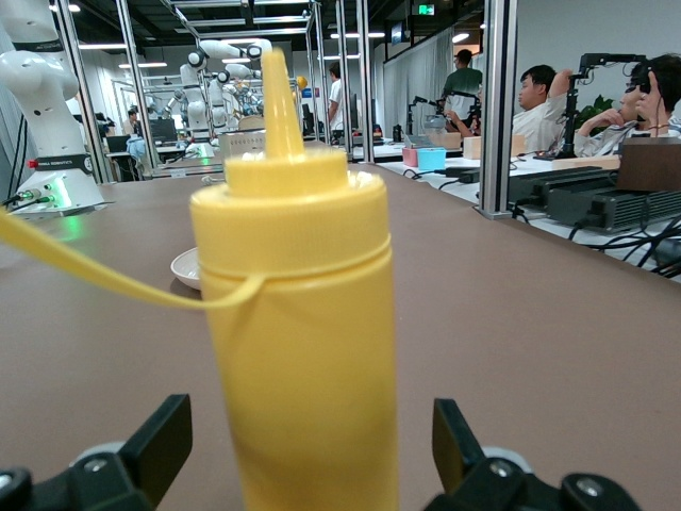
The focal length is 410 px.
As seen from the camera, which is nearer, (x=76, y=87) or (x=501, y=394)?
(x=501, y=394)

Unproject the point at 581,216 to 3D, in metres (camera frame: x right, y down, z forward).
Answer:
(0.388, -0.066, 0.665)

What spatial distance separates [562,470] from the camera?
0.713 ft

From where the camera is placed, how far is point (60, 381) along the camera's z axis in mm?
326

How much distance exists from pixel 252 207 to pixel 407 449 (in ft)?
0.631

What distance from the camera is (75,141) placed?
1102mm

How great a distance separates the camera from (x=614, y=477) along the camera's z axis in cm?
21.1

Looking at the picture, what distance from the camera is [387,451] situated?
14.6cm

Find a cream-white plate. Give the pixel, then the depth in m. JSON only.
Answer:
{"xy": [187, 266], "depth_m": 0.548}

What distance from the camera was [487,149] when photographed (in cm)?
74.9

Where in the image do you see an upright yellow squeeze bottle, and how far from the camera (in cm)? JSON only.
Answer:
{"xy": [293, 351], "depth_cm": 11.6}

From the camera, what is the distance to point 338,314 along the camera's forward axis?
0.378 feet

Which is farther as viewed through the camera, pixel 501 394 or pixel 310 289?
pixel 501 394

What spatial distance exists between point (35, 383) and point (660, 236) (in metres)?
0.649

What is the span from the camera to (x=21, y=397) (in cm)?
30.8

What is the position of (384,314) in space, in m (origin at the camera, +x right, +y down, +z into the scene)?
(0.013, 0.018, 0.127)

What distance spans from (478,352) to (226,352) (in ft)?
0.843

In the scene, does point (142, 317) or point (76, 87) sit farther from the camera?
point (76, 87)

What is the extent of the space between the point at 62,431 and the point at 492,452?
278 mm
